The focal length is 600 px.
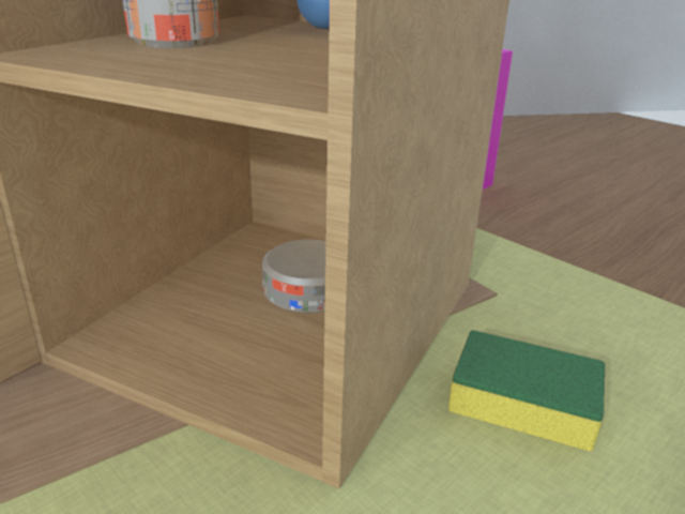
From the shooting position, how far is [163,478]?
1.274 feet

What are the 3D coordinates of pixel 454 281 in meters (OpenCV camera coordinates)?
(0.101, 0.022, 0.545)

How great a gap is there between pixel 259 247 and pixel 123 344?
19.7 cm

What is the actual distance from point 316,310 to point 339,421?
184 millimetres

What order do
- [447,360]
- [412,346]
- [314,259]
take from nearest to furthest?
[412,346]
[447,360]
[314,259]

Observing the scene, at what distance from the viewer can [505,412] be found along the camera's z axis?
0.429 meters

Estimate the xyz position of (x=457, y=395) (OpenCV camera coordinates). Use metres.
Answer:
(0.084, 0.101, 0.439)

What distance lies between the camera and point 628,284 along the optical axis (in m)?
2.271

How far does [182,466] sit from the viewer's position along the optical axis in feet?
1.304

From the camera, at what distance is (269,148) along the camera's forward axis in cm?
65.1

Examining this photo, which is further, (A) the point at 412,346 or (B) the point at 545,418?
(A) the point at 412,346

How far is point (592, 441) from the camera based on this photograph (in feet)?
1.353

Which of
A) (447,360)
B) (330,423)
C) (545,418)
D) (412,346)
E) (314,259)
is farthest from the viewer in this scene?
(314,259)

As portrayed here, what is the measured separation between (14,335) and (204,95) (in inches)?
10.79

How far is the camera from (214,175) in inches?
24.32

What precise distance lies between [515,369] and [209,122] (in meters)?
0.366

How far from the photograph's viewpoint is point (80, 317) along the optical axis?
0.499 m

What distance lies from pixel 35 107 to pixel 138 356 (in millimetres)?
197

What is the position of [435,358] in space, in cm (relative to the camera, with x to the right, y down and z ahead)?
(7.8, 8.5, 50.8)

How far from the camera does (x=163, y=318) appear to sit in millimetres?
522

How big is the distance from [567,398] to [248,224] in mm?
408

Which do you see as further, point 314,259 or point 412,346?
point 314,259

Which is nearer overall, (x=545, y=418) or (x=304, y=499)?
(x=304, y=499)
